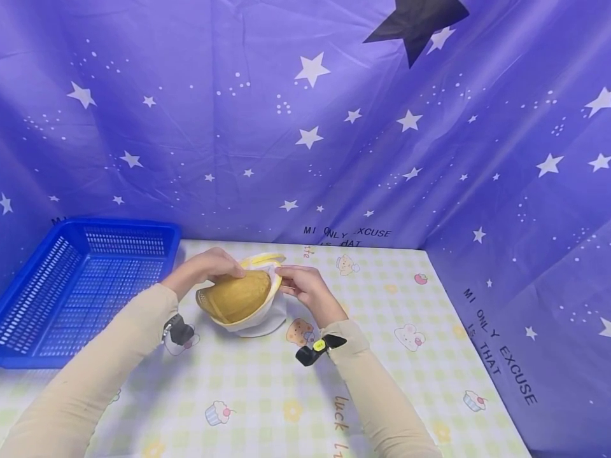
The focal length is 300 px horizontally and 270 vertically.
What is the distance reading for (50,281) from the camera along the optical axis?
58.6 centimetres

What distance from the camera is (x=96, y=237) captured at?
675 millimetres

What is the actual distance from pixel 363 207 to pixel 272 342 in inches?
16.46

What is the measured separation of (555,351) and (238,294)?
1.814 feet

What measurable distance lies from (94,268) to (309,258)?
1.721 feet

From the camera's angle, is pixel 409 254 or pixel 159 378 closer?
pixel 159 378

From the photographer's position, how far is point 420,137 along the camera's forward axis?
0.625m

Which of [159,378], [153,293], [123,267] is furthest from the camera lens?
[123,267]

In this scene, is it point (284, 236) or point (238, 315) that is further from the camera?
point (284, 236)

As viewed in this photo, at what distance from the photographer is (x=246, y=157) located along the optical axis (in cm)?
56.9

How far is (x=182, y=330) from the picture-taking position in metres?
0.442

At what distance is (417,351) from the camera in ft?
2.262

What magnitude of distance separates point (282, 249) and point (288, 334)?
0.261 m

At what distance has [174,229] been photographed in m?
0.676

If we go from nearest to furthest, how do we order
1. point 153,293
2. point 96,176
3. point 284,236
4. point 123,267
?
1. point 153,293
2. point 96,176
3. point 123,267
4. point 284,236

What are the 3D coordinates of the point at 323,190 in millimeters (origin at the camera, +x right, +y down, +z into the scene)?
(41, -101, 716)

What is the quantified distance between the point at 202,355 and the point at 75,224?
1.389ft

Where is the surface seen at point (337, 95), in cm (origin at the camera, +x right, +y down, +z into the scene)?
(5.2, -24.7, 50.0)

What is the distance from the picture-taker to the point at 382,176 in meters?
0.707

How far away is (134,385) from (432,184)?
2.550ft

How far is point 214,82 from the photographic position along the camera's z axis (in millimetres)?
467

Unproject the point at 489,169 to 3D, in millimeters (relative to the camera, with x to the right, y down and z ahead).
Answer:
(426, -153, 714)

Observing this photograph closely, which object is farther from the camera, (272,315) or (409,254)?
(409,254)
